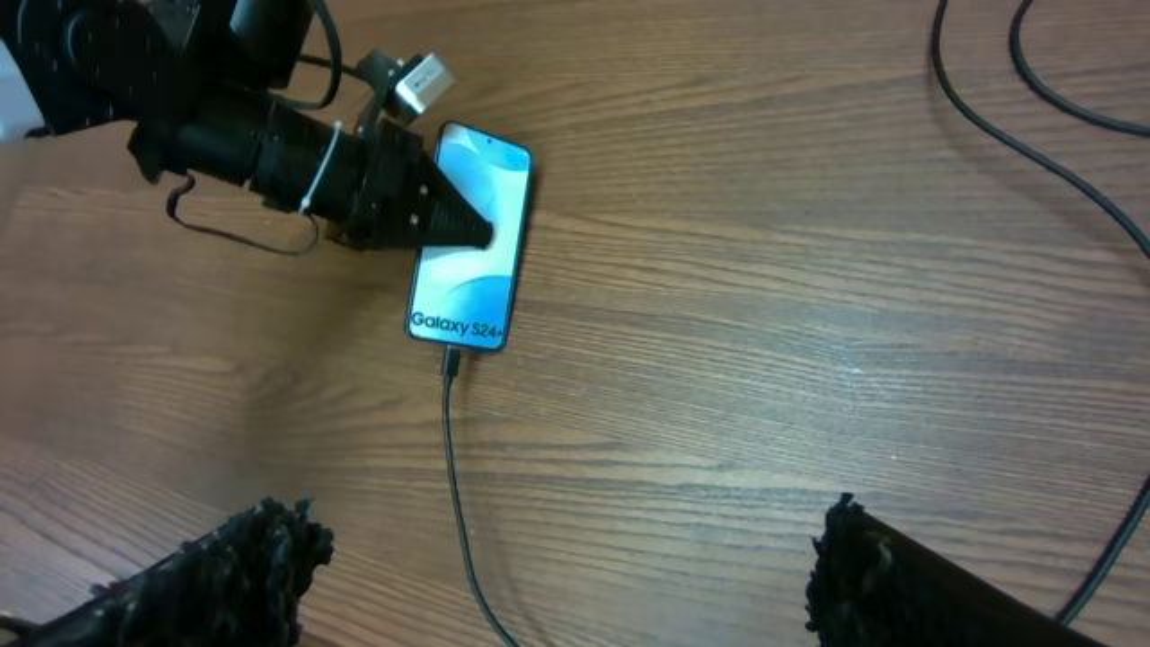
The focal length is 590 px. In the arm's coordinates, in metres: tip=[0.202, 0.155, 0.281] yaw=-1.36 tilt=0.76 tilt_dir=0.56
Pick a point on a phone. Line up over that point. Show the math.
Phone: pixel (464, 279)
Where the gripper would land: (717, 501)
Error right in the picture ≈ -0.170 m
Error up in the picture ≈ 0.154 m
Picture right, in the arm's axes = (cos(yaw), sin(yaw)) = (cos(-1.36), sin(-1.36)) = (0.209, -0.978)
Picture up, in the arm's axes = (-sin(yaw), cos(yaw)) = (0.978, 0.209)
Move = error right · picture right + error up · picture up = -0.170 · (0.209, -0.978) + 0.154 · (0.978, 0.209) = (0.115, 0.198) m
New position = tip + move = (0.202, 0.155) + (0.115, 0.198) = (0.317, 0.353) m
Length of the move = √(0.115² + 0.198²) = 0.229 m
Lined up before moving (within 0.02 m)? 0.229 ≥ 0.02, so no
